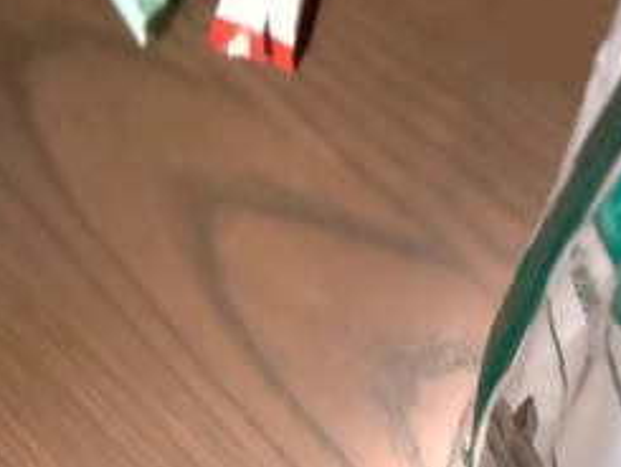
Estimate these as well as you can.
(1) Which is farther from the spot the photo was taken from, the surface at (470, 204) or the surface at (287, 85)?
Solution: the surface at (287, 85)
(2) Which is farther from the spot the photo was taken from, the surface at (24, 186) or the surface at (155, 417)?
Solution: the surface at (24, 186)
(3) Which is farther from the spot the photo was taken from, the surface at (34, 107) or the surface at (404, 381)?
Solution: the surface at (34, 107)
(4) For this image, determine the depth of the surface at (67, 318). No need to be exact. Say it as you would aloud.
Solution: thirteen inches
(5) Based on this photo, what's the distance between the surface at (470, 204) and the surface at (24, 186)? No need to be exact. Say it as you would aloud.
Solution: eight inches
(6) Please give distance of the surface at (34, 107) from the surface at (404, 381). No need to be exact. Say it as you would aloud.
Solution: eight inches
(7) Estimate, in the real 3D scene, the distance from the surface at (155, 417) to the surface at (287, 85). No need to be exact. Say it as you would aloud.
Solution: five inches
